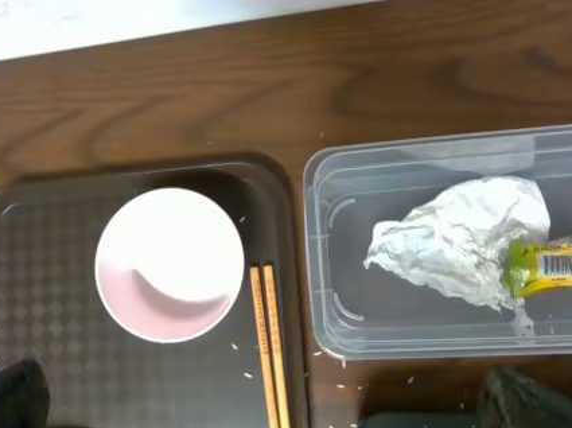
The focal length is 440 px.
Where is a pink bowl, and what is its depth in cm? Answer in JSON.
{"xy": [170, 249], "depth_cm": 38.4}
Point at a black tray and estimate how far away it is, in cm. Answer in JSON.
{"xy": [170, 397], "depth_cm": 37.4}
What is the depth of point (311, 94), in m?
0.395
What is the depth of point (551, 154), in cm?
34.8
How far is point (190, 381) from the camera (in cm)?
37.3
